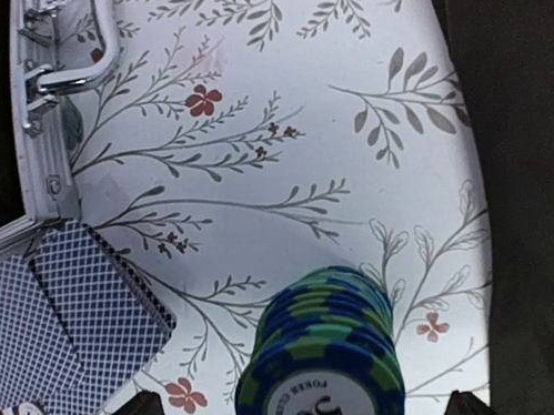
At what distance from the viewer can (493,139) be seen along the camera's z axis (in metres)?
0.121

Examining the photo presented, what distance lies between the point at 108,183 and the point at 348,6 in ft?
0.412

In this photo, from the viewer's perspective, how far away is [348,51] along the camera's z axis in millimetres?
137

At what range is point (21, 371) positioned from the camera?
0.140 meters

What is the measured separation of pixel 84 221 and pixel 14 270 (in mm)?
40

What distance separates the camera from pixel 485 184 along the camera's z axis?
12.2 cm

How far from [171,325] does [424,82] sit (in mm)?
140

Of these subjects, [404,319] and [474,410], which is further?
[404,319]

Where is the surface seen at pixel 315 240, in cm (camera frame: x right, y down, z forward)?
(1.4, 1.2, 14.0)

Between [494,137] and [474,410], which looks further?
[494,137]

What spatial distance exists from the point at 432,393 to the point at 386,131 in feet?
0.347

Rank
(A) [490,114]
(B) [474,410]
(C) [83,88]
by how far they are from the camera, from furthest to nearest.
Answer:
(C) [83,88], (A) [490,114], (B) [474,410]

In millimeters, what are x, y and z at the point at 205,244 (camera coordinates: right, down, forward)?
(-28, 15, 148)

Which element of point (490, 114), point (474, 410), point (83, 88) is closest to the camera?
point (474, 410)

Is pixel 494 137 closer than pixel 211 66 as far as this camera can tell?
Yes

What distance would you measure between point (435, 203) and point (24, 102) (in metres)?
0.168

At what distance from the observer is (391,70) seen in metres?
0.134

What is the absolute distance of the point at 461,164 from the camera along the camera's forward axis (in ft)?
0.427

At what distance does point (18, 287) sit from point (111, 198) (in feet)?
0.191

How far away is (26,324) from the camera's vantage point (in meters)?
0.138

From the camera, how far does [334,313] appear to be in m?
0.091

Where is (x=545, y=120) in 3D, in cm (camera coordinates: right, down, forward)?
(10.2, -3.5, 11.7)

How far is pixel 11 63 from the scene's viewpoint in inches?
5.08
